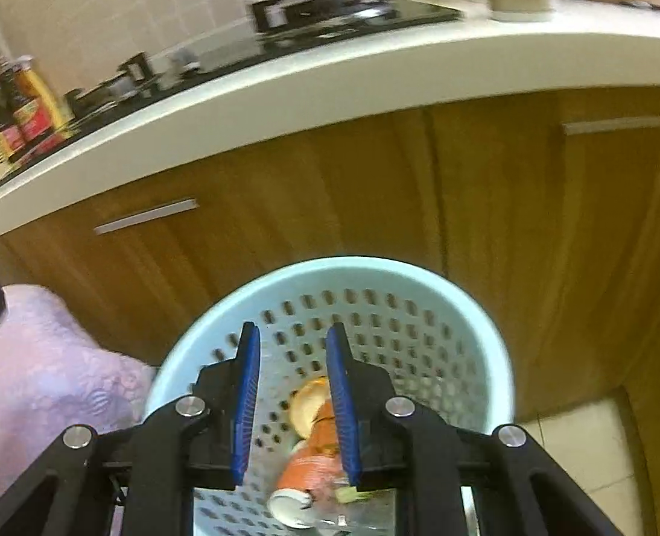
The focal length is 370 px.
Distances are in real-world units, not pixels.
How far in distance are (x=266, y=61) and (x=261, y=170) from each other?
0.11 m

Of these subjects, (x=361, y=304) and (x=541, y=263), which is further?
(x=541, y=263)

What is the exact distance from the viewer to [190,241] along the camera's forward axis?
392mm

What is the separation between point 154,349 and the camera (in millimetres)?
561

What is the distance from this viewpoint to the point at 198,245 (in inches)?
15.62

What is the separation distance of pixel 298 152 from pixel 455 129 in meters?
0.14

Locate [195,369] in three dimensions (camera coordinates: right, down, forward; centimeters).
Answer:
(-11.9, 9.3, 31.1)

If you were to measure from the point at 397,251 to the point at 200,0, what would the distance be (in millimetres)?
746

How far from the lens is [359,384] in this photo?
0.10m

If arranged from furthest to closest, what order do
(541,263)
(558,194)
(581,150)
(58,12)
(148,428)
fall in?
(58,12), (541,263), (558,194), (581,150), (148,428)

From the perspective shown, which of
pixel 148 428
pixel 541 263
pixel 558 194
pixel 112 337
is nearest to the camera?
pixel 148 428

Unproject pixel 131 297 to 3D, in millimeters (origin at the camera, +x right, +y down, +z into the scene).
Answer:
(-278, 45, 470)

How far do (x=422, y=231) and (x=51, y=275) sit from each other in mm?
525

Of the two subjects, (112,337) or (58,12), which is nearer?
(112,337)

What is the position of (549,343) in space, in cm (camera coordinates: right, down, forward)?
(35.1, 12.3, 50.8)

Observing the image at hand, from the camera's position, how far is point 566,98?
26.0 cm

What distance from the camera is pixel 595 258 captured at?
0.39 metres

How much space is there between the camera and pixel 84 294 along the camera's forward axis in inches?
18.66

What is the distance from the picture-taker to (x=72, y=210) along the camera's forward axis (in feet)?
1.19

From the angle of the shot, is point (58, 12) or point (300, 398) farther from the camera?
point (58, 12)

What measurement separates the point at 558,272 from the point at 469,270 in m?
0.13

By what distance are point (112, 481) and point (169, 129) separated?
0.947 feet

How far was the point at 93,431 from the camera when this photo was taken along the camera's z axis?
0.07 meters
